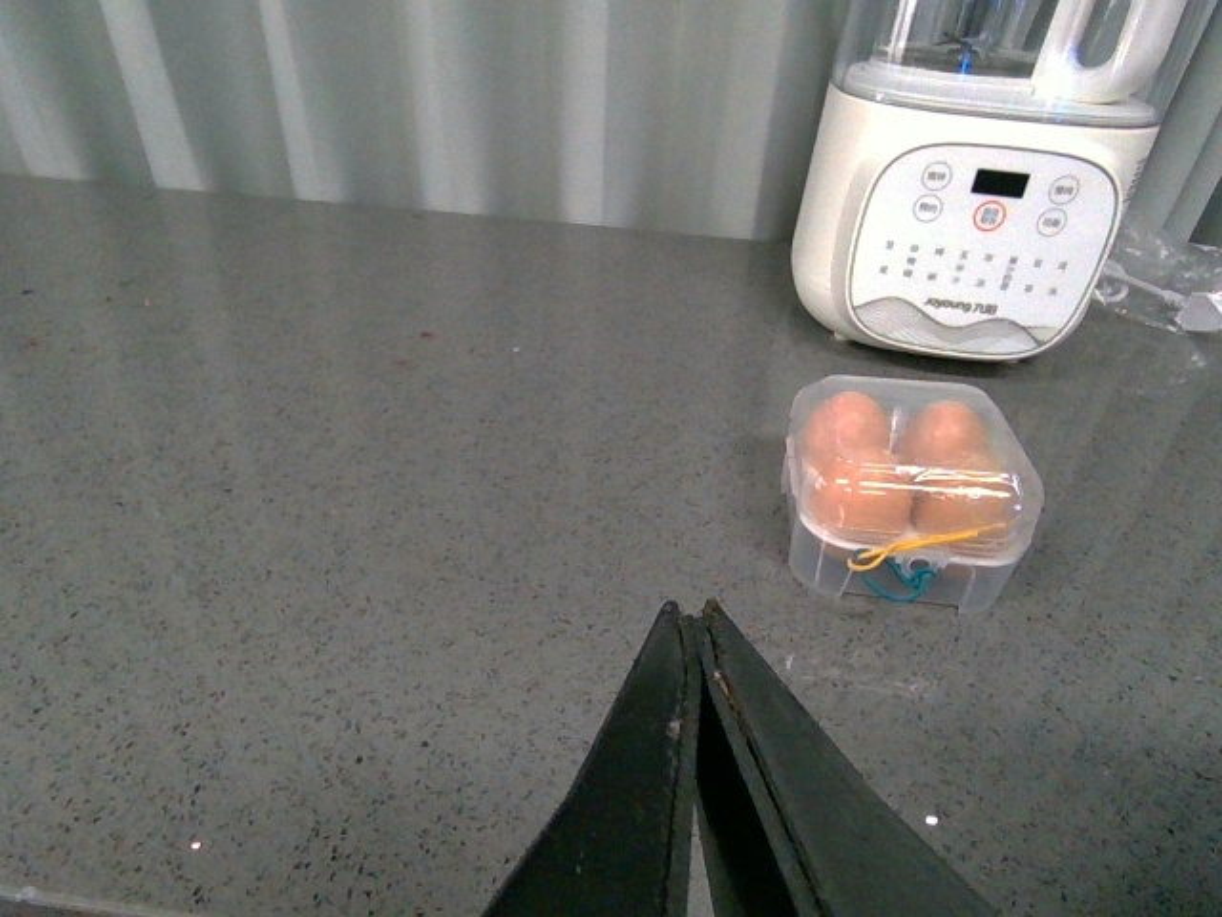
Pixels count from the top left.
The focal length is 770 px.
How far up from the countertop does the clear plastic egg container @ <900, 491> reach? Roughly 0.065 m.
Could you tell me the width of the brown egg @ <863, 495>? Roughly 0.040 m.
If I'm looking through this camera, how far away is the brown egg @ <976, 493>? Roughly 0.309 m.
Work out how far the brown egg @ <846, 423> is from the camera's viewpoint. Roughly 0.348 m.
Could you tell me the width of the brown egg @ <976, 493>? Roughly 0.038 m.
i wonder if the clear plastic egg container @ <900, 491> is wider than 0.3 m No.
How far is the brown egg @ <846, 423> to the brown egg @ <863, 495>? Roughly 0.046 m.
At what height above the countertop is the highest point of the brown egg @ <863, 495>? Roughly 0.063 m.
